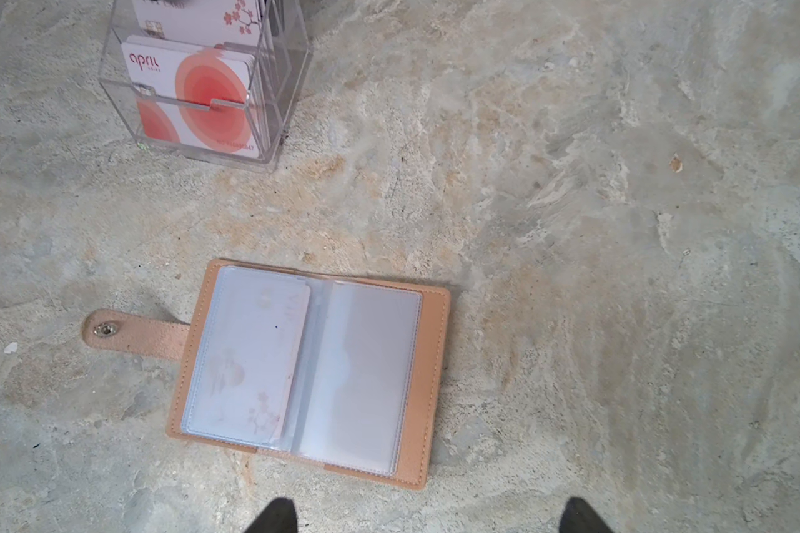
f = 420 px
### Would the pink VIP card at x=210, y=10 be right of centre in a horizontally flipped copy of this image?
Yes.

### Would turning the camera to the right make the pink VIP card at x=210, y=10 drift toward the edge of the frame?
Yes.

